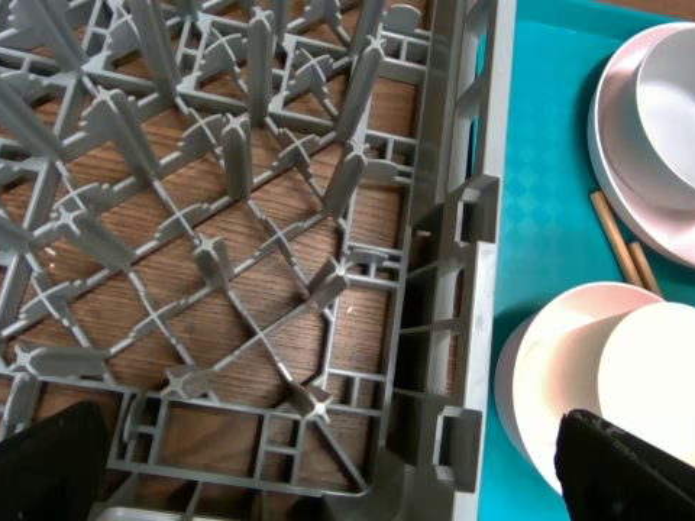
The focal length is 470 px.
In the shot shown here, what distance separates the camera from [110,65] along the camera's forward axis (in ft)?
0.887

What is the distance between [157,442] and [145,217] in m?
0.122

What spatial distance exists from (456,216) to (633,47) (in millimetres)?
225

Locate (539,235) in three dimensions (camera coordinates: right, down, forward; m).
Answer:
(0.124, -0.016, 0.308)

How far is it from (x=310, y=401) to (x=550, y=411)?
0.382ft

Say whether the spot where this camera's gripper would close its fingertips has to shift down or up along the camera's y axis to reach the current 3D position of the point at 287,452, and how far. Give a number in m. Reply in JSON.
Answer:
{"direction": "down", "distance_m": 0.065}

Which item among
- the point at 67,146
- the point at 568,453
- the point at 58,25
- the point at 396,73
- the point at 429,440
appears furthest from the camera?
the point at 396,73

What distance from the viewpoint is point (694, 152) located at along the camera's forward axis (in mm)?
338

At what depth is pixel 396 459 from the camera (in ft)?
0.734

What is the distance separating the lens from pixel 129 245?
0.260 meters

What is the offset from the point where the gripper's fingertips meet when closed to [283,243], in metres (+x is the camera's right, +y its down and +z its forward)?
(-0.031, -0.043, 0.152)

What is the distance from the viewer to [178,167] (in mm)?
273

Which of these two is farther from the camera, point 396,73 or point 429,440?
point 396,73

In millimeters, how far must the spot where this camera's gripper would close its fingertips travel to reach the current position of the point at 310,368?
173

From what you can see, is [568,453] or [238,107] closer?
[568,453]

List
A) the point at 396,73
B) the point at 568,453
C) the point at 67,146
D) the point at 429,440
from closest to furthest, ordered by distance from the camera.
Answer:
the point at 568,453, the point at 429,440, the point at 67,146, the point at 396,73

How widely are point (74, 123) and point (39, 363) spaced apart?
157 mm

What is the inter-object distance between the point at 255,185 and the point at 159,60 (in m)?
0.081

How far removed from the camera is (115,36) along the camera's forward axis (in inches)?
10.34

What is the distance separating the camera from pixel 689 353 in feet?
0.693

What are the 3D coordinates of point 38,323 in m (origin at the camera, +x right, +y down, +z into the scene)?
(-0.162, 0.033, 0.240)

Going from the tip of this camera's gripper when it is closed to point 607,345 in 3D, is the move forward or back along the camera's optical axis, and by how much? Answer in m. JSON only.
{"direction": "forward", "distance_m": 0.111}

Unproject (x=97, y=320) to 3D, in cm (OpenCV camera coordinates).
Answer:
(-13.5, 3.2, 24.9)

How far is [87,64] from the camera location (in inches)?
10.27

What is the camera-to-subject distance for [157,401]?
0.787ft

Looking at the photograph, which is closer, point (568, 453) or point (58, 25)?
point (568, 453)

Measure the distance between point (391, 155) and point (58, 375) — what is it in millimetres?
210
